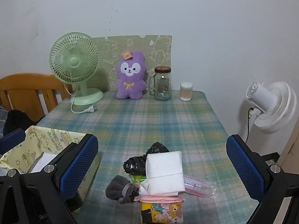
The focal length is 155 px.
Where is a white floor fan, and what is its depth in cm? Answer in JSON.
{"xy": [272, 107], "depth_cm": 61.3}
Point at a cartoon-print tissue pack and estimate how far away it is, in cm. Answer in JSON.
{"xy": [161, 213], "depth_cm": 20.8}
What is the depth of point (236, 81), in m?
0.78
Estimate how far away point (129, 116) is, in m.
0.55
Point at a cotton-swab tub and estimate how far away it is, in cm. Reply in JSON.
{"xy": [185, 91], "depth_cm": 67.0}
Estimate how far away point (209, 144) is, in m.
0.41
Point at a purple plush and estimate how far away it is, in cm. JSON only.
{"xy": [130, 79], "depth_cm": 66.5}
